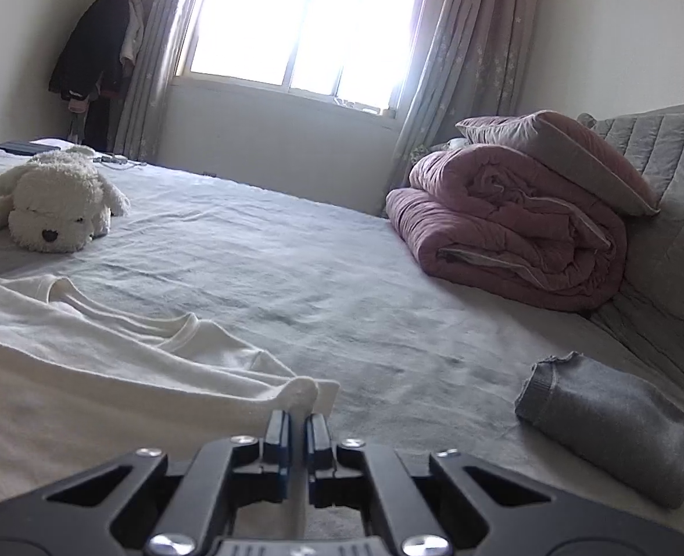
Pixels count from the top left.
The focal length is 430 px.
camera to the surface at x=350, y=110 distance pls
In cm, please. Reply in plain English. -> Looking through the camera, the surface at x=350, y=110 is about 240.9 cm away.
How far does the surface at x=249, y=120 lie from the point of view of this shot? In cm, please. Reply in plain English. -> In camera coordinates, the surface at x=249, y=120 has a depth of 242.3 cm.
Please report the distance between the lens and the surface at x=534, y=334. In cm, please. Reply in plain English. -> The distance between the lens and the surface at x=534, y=334 is 65.1 cm.
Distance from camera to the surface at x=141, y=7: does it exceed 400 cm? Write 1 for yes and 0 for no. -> 0
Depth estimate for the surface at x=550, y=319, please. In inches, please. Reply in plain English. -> Looking through the camera, the surface at x=550, y=319 is about 31.2 in away.
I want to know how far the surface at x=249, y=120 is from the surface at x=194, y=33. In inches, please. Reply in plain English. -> The vector from the surface at x=249, y=120 to the surface at x=194, y=33 has a length of 28.8 in.
